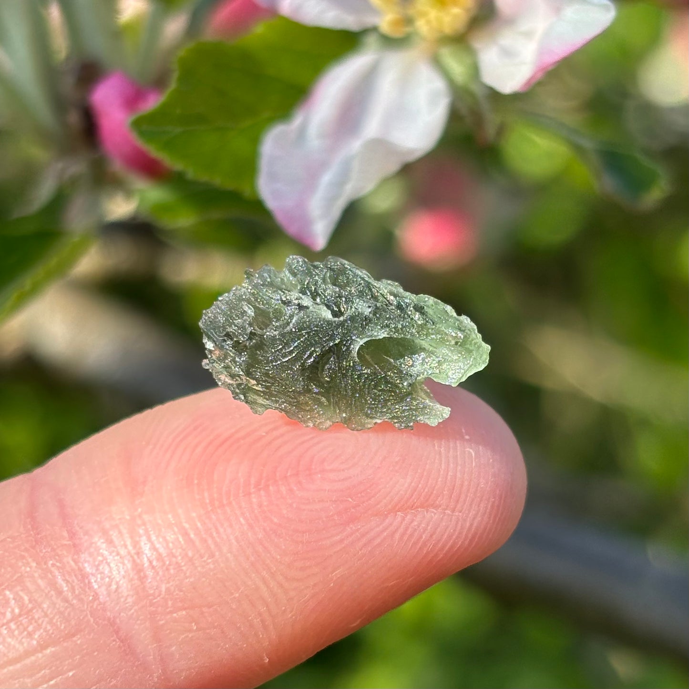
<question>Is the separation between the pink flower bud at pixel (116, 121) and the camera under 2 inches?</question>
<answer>no</answer>
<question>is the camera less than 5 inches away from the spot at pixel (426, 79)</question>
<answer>yes</answer>
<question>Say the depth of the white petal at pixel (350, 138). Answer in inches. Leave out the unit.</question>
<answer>3.5</answer>
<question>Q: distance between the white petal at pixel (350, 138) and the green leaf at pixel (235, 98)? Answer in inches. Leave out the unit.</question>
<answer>0.4</answer>
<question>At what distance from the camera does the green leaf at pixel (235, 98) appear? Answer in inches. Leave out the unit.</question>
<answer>3.6</answer>
